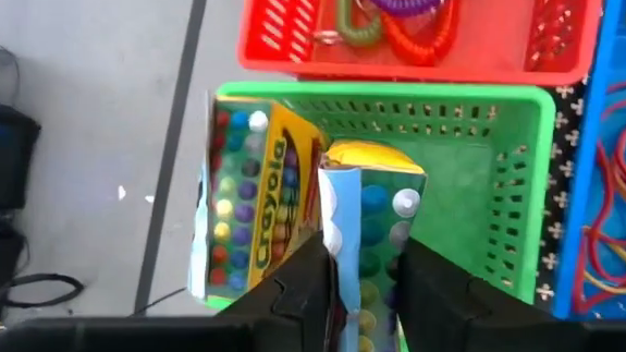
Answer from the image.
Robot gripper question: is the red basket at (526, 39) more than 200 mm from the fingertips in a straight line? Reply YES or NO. NO
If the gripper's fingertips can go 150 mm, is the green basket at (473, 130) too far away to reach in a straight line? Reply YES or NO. NO
